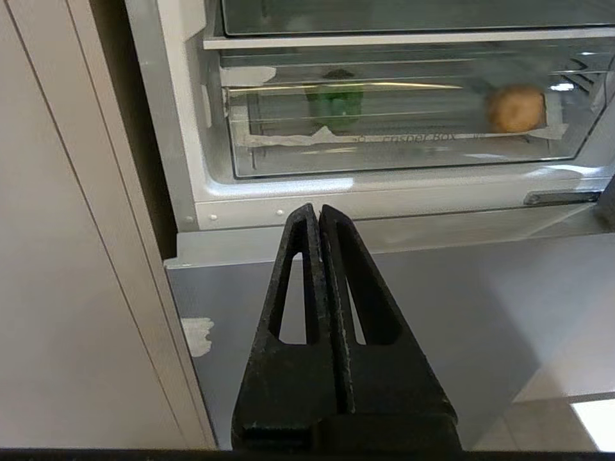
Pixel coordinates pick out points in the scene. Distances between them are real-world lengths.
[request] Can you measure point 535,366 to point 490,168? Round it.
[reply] My estimate is 0.41m.
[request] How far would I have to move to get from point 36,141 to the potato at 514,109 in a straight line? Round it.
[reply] Estimated: 0.51m.
